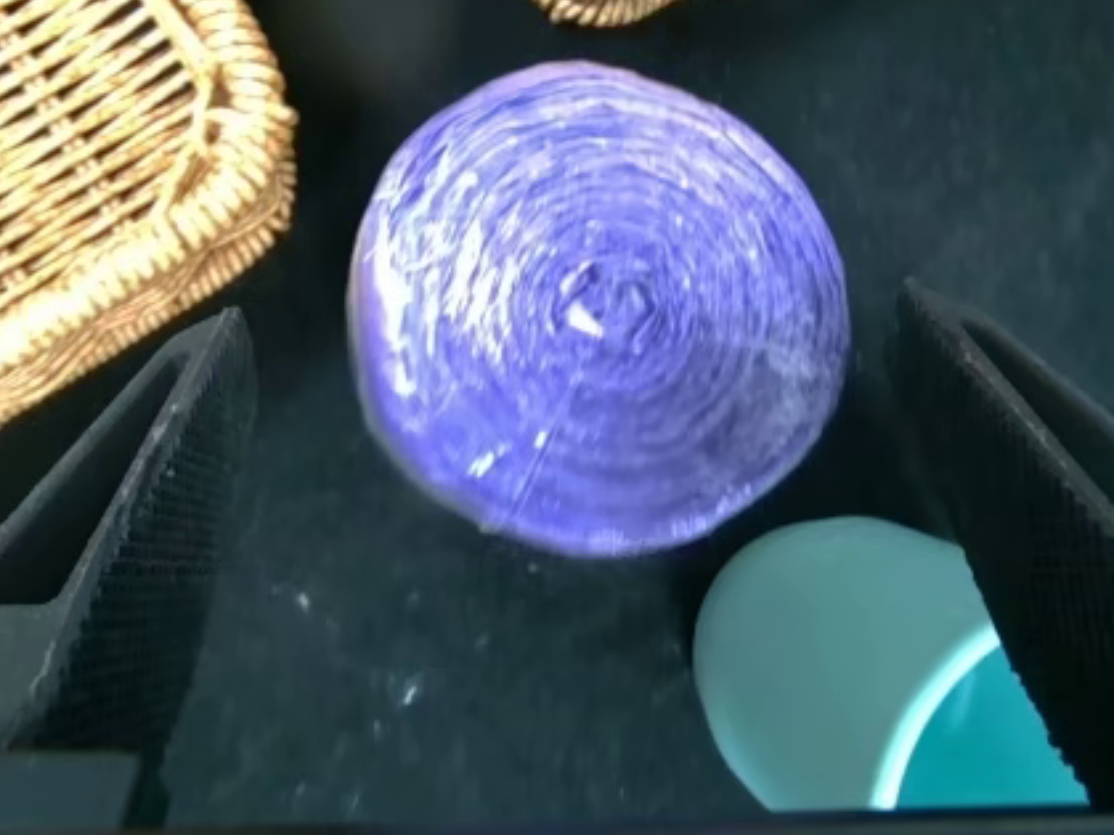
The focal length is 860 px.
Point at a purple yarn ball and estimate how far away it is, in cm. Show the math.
Pixel: (598, 295)
Opposite edges: (359, 234), (837, 394)
Apparent span = √((837 - 359)² + (394 - 234)²) = 504 px
Real span ≈ 6.1 cm
Depth = focal length · real span / apparent span = 860 · 6.1 / 504 = 10.4 cm
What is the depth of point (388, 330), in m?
0.10
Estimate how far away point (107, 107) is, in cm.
19.2
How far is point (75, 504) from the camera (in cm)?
8.4
